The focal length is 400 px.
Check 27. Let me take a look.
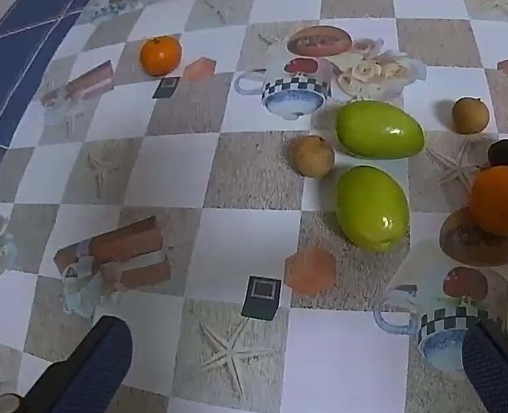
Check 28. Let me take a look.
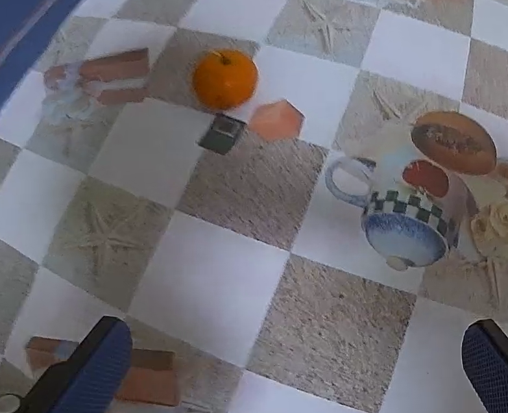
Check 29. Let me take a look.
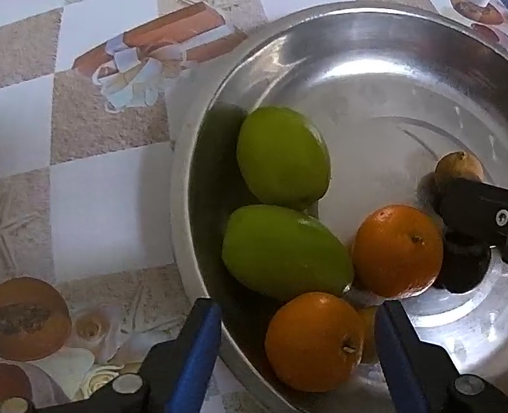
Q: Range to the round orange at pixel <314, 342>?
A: 12.9 centimetres
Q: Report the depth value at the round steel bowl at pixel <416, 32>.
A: 20.6 centimetres
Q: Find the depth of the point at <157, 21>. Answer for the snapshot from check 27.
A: 38.3 centimetres
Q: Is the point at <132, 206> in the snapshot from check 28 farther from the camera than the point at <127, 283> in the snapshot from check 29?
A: Yes
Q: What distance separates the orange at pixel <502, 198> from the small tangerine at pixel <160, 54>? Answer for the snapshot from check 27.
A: 28.4 centimetres
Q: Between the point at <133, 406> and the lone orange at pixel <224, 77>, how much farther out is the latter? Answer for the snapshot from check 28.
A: 3.6 centimetres
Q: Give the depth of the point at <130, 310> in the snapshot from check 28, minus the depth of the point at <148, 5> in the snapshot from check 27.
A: -21.3 centimetres
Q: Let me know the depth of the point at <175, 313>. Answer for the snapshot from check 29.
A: 16.9 centimetres
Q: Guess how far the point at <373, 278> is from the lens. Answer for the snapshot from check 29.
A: 15.5 centimetres
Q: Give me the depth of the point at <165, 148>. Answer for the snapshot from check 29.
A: 19.7 centimetres
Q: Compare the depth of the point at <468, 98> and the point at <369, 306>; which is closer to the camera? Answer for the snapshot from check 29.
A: The point at <369, 306>
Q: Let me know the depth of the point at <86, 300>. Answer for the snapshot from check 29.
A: 16.9 centimetres
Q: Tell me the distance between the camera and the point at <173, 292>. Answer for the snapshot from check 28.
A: 19.7 centimetres
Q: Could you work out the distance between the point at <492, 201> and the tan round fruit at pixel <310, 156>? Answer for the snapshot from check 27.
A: 11.0 centimetres
